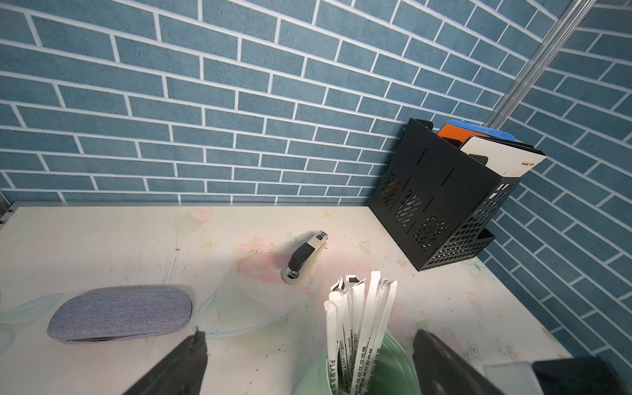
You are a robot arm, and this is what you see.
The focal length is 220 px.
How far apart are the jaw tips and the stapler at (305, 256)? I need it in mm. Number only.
339
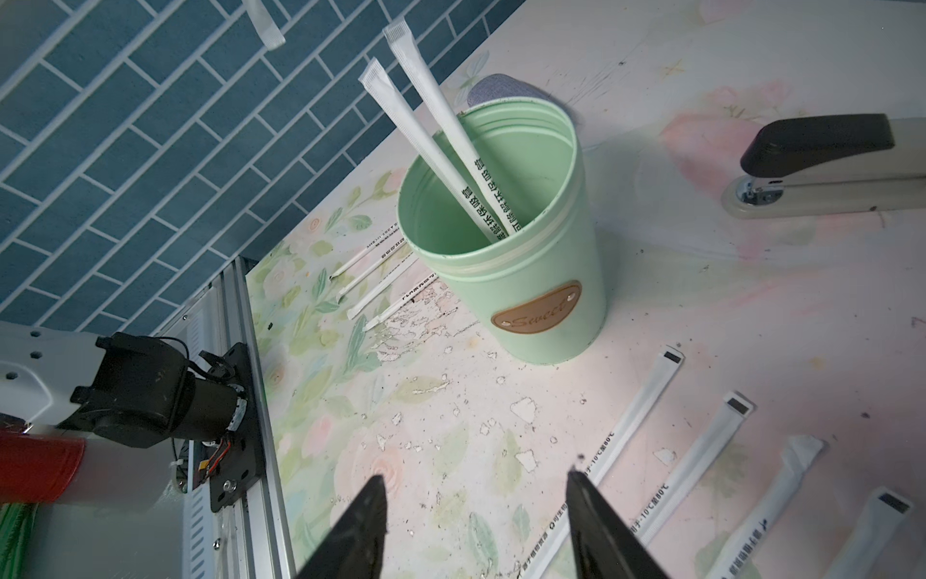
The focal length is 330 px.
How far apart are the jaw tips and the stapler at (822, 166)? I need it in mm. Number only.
288
